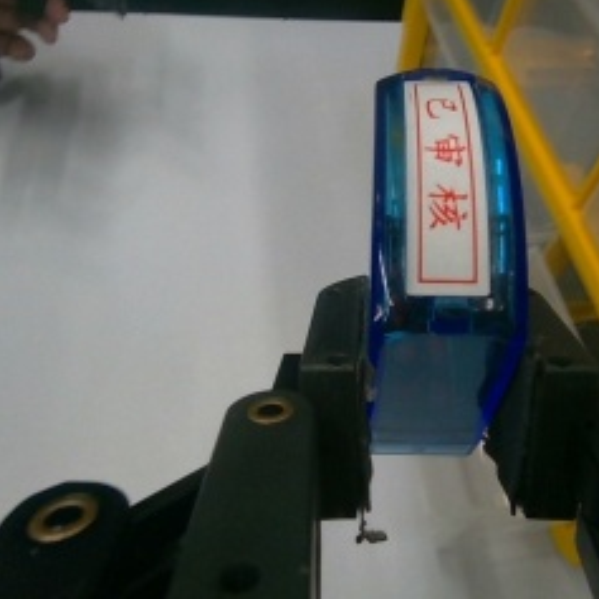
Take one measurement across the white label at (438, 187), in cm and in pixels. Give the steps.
Real size ≈ 1.1 cm
Edges: (409, 188), (485, 187)
Size in the image = √((485 − 409)² + (188 − 187)²) = 76 px
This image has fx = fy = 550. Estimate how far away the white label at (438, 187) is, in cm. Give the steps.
Distance = focal length × real size / size in the image = 550 × 1.1 / 76 = 8.0 cm
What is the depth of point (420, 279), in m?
0.075
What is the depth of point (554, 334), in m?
0.085
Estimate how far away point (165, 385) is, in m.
0.304
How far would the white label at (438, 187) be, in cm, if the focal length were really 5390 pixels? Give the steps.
Distance = focal length × real size / size in the image = 5390 × 1.1 / 76 = 78.0 cm
